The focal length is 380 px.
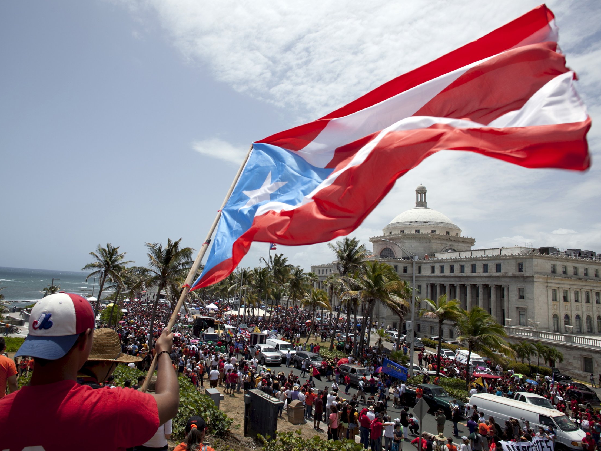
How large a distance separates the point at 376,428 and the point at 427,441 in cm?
191

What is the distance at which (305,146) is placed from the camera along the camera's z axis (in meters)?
6.61

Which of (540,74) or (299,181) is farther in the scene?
(299,181)

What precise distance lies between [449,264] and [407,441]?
180 feet

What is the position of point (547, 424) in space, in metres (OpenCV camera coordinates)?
(9.95, 8.03, 15.69)

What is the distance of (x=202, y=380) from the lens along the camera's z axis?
2055 cm

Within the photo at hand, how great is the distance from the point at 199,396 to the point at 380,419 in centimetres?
637

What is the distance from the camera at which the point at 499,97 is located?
16.1ft

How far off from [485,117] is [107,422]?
16.6 ft

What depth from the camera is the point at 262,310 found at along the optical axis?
60218 mm

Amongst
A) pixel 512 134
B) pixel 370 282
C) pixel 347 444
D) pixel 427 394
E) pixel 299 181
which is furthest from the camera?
pixel 370 282

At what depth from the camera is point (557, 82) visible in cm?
435

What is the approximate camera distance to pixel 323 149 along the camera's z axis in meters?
6.41

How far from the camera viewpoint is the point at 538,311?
50.4 meters

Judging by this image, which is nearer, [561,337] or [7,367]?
[7,367]

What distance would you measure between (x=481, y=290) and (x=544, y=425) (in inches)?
1889

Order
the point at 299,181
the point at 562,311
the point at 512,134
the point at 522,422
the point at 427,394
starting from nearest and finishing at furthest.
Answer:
the point at 512,134
the point at 299,181
the point at 522,422
the point at 427,394
the point at 562,311

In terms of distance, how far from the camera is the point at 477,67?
5139mm

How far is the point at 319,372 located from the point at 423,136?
75.1ft

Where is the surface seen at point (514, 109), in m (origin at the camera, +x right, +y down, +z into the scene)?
(2.55, -1.38, 4.64)

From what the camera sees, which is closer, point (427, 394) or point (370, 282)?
point (427, 394)

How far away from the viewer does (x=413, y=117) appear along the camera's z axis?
535 centimetres

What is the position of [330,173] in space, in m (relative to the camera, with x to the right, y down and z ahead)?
(0.48, -0.84, 6.23)
